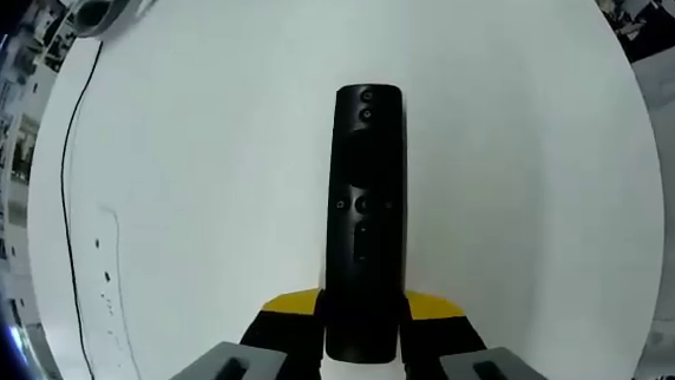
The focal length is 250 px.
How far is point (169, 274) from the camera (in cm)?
12.0
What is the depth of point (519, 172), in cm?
13.5
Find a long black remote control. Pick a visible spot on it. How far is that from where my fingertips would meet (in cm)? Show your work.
Where the fingertips would meet: at (359, 263), depth ≈ 12.4 cm
Long black remote control: at (364, 297), depth ≈ 9.9 cm
Forward = object depth - fingertip depth = 9.9 - 12.4 = -2.5 cm
Right of the fingertips ≈ 0.3 cm
Down from the fingertips ≈ 0.7 cm
Total distance = sqrt(forward^2 + right^2 + down^2) = sqrt((-2.5)^2 + 0.3^2 + 0.7^2) = 2.6 cm
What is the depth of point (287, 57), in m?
0.15
